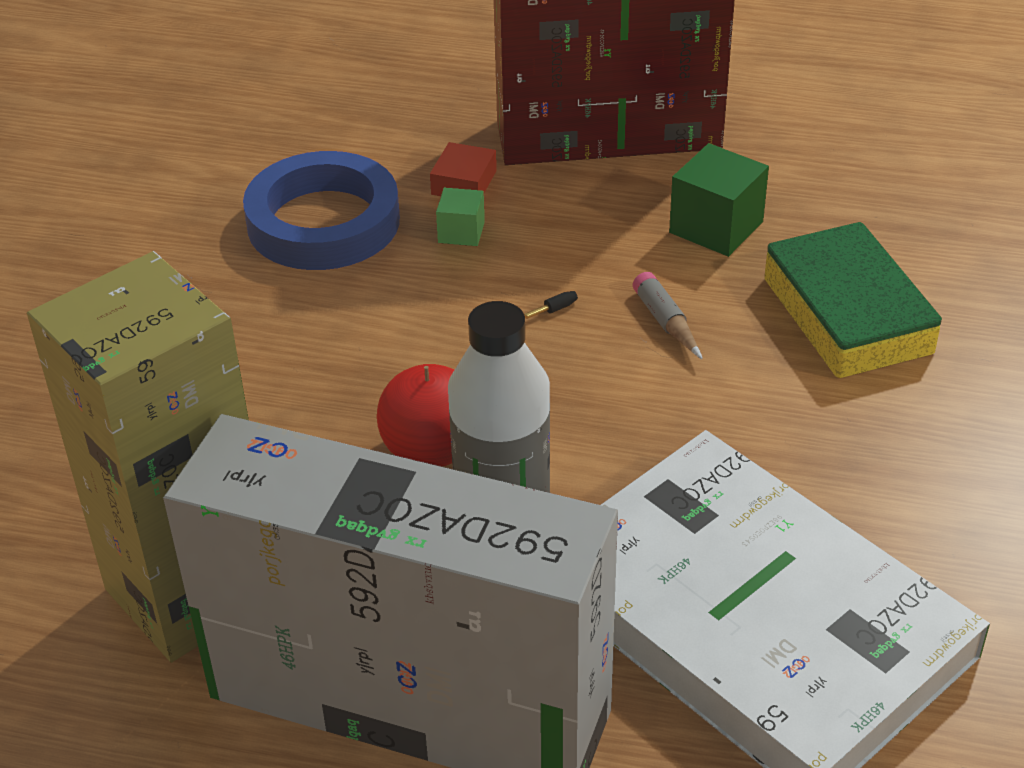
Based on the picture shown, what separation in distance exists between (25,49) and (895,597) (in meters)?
0.871

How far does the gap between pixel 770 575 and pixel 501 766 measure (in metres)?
0.184

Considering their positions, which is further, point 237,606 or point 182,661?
point 182,661

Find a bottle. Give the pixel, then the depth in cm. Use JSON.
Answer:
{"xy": [500, 402], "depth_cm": 88.0}

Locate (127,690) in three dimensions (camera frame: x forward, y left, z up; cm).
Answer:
(89.2, 20.7, -16.5)

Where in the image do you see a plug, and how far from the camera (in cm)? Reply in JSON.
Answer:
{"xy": [554, 303], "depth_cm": 110.9}

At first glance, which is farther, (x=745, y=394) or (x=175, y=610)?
(x=745, y=394)

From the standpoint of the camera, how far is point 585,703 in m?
0.798

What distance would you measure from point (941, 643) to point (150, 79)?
0.795 meters

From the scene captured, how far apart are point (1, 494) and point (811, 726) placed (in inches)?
19.65

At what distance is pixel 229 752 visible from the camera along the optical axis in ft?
2.828

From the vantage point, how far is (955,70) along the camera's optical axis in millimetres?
1326

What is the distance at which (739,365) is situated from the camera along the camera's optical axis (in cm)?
107.4

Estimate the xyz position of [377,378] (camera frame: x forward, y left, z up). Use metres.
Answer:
(1.071, 0.087, 0.004)

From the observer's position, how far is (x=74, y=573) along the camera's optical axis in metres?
0.954

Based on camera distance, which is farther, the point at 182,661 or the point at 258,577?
the point at 182,661

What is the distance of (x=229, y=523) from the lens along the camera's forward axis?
0.777m

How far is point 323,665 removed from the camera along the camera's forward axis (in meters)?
0.829

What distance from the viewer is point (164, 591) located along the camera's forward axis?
2.854ft
